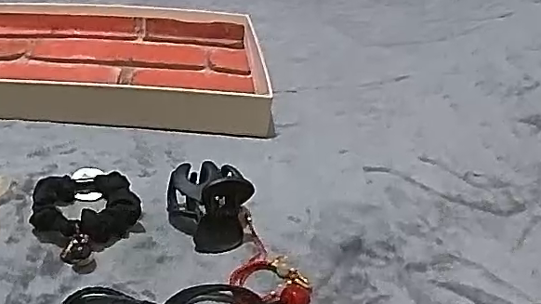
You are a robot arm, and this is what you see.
With col = int(2 * x / width), which index would the black scrunchie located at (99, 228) get, column 0 or column 1?
Answer:
column 0
The black scrunchie would fall on which page of a book spread, right or left, if the image is printed mirrored?
Answer:
right
